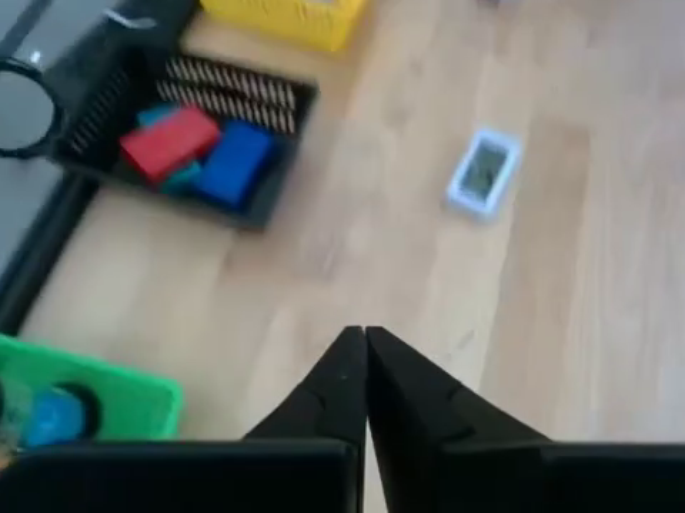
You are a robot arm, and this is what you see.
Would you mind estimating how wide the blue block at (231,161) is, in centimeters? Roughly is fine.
approximately 4 cm
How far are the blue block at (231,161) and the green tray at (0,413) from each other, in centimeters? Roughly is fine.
approximately 20 cm
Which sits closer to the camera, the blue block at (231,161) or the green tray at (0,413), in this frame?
the green tray
